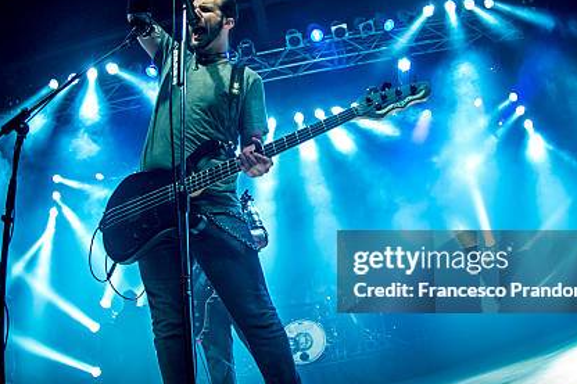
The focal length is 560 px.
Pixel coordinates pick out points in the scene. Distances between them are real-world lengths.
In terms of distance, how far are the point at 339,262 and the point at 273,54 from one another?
3.52 meters

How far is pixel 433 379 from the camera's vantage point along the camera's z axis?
6.66m

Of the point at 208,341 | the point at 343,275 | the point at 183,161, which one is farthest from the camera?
the point at 343,275

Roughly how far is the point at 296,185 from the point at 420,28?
173 inches

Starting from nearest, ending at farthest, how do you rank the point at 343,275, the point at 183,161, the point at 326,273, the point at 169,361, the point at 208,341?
the point at 183,161, the point at 169,361, the point at 208,341, the point at 343,275, the point at 326,273

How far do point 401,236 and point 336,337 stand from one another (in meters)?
3.28

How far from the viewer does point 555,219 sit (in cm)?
983

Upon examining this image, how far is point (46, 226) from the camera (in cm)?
1048

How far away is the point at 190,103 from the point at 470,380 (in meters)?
3.93

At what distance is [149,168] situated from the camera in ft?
10.5

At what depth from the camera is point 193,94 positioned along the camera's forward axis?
132 inches

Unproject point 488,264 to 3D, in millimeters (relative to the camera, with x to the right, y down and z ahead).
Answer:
(3169, 1140, 9091)

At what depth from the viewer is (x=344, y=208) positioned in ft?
38.7

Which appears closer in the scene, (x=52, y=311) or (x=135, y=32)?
(x=135, y=32)

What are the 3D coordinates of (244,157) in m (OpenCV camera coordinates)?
(-0.24, -0.19, 3.08)

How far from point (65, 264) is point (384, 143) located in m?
6.58

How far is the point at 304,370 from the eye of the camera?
764cm

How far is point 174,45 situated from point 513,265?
7668mm

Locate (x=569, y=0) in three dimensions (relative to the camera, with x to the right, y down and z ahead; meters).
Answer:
(3.87, -2.64, 7.88)

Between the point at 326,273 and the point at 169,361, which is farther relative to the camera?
the point at 326,273

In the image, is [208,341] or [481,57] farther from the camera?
[481,57]

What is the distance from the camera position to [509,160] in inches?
416

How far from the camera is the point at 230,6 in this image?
362 cm
